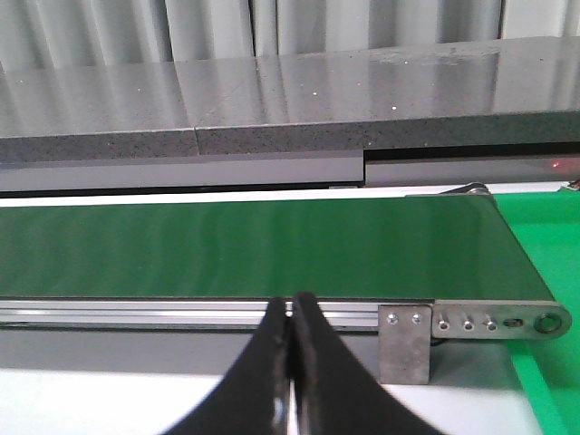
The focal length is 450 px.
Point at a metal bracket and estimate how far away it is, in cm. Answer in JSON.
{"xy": [403, 323], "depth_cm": 29.2}
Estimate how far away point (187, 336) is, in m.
0.378
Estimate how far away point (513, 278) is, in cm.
29.8
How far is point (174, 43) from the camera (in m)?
1.163
